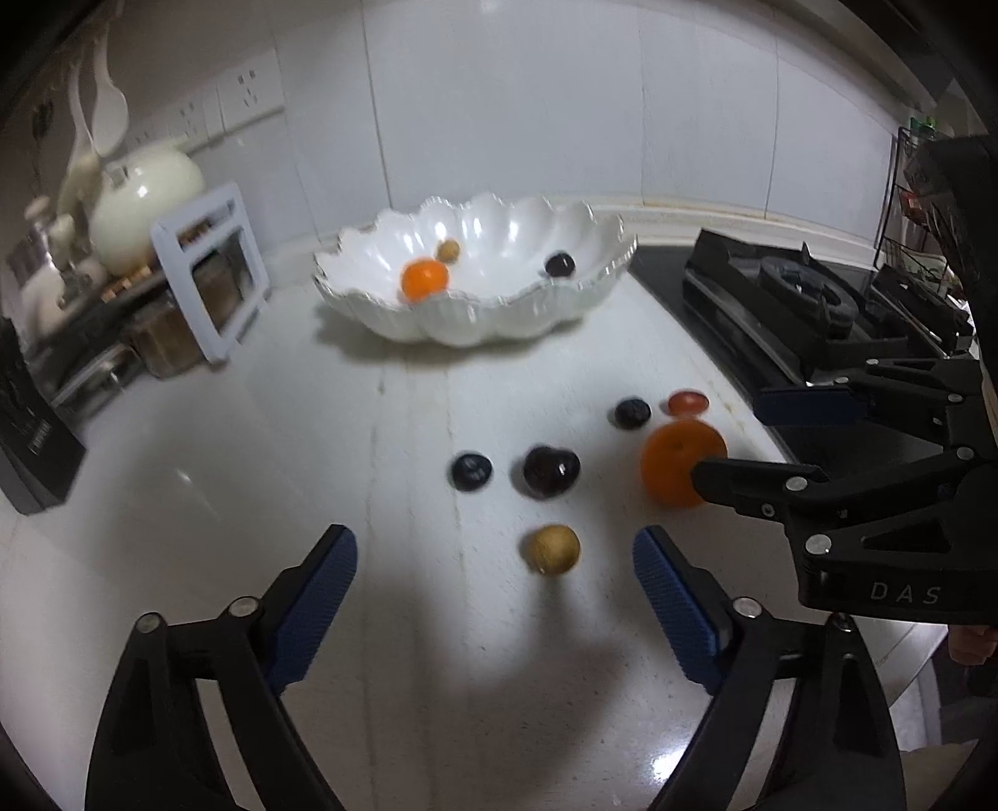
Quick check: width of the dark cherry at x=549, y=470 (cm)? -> 2.8 centimetres
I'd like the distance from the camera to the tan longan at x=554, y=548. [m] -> 0.155 metres
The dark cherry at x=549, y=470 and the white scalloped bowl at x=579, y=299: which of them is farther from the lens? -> the white scalloped bowl
